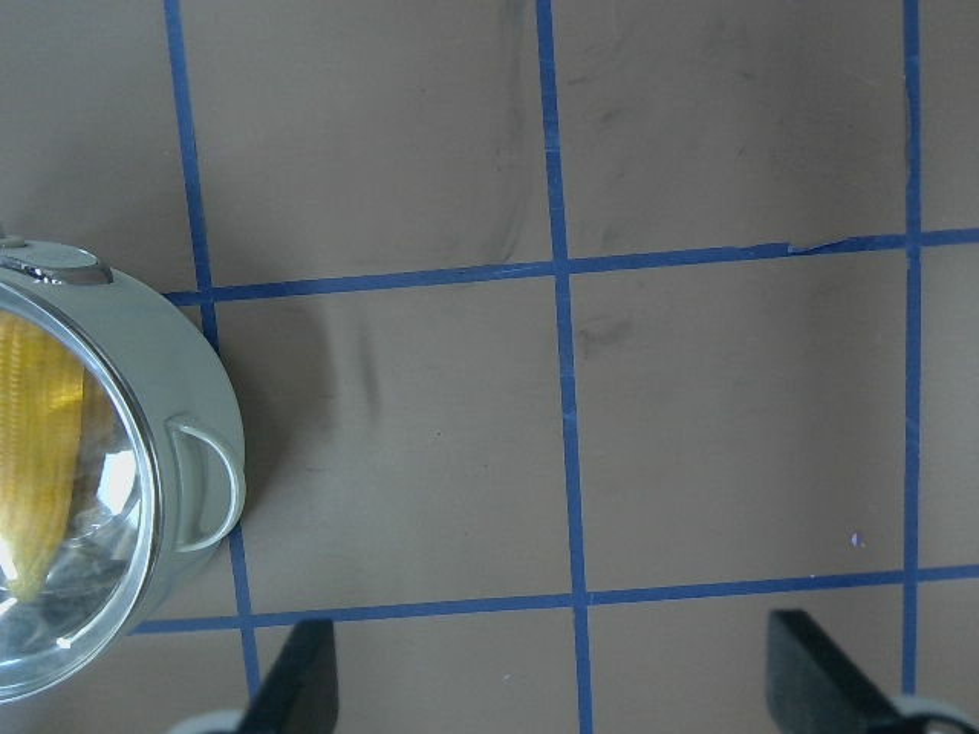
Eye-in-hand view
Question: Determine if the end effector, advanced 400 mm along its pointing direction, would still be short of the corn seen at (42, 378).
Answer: Nope

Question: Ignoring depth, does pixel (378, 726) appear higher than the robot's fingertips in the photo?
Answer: Nope

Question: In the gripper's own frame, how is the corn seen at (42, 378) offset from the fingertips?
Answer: 26.9 cm left / 2.9 cm up / 24.5 cm forward

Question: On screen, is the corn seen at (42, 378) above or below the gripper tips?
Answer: Above

